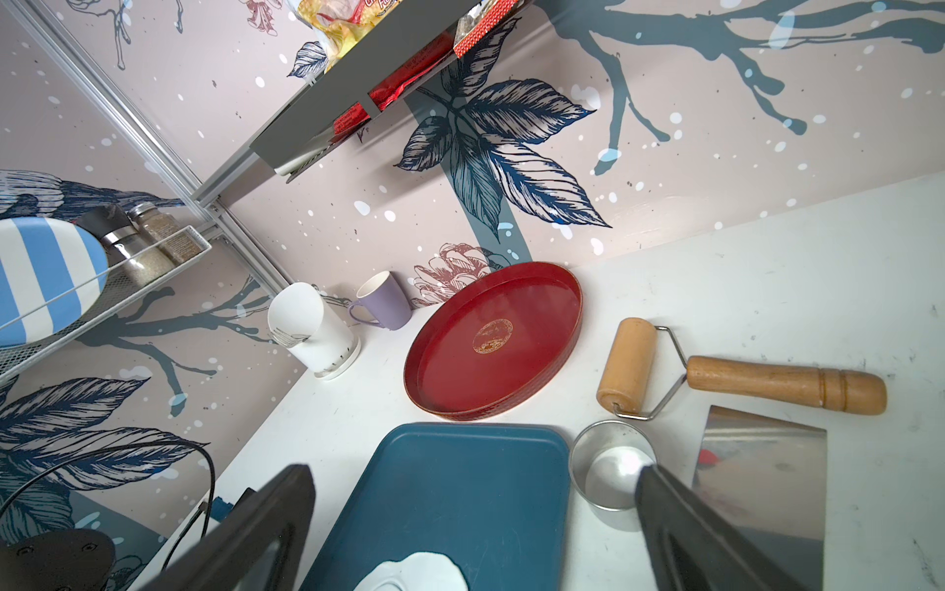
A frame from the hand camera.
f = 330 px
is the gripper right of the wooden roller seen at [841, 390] No
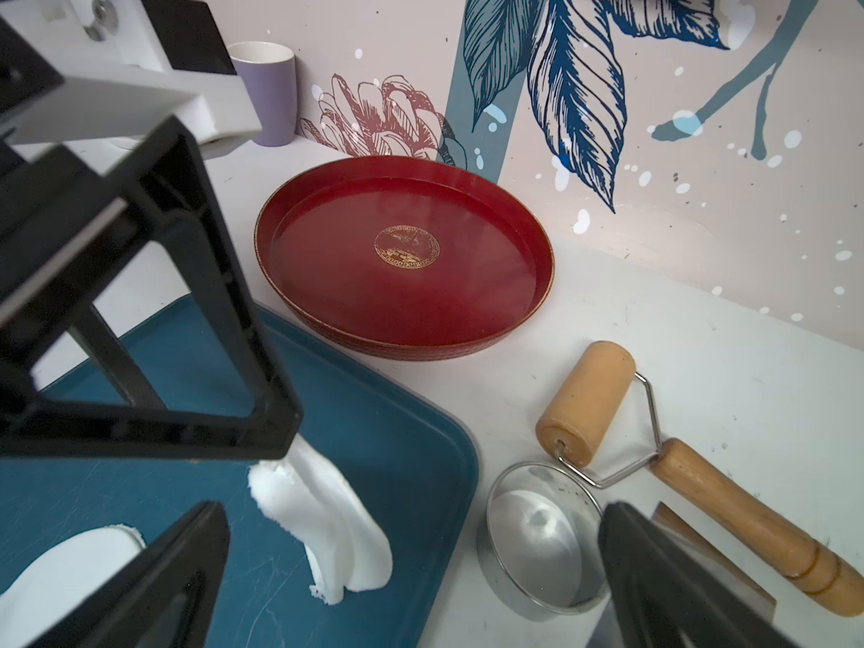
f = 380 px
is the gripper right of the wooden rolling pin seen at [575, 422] No
